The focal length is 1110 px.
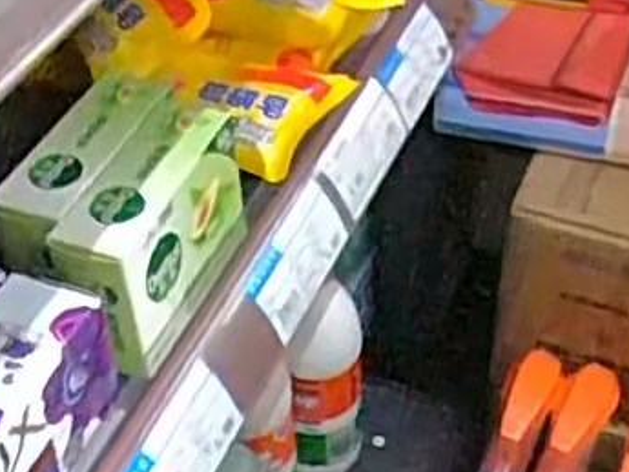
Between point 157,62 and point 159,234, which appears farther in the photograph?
point 157,62

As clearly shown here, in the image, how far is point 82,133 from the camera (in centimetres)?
44.4

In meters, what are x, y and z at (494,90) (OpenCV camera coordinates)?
(0.131, -0.106, 0.813)

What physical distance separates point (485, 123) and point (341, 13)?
29.6 centimetres

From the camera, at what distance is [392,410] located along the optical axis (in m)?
0.958

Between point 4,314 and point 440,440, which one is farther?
point 440,440

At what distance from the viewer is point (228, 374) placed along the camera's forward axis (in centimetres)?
78.6

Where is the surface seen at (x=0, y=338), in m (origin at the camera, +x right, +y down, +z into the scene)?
(-0.102, 0.033, 0.361)

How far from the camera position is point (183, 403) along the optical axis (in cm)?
43.8

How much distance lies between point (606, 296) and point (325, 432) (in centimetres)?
25.4

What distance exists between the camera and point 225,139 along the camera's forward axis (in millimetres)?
456

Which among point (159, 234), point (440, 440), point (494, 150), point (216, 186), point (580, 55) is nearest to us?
point (159, 234)

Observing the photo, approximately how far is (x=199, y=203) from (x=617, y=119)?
413 mm

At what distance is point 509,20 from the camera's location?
2.542ft

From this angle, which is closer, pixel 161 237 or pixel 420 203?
pixel 161 237

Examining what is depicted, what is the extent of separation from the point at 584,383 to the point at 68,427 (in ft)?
1.664

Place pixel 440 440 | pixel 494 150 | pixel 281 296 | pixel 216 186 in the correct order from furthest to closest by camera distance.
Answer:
pixel 440 440, pixel 494 150, pixel 281 296, pixel 216 186

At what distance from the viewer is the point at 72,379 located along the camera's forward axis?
1.212 feet

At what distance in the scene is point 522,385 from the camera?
78.0cm

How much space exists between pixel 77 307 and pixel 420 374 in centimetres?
62.5

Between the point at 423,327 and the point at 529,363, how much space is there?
164 mm

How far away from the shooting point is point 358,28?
0.569 m

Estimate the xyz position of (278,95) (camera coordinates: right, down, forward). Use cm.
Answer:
(-1.7, -6.5, 52.2)
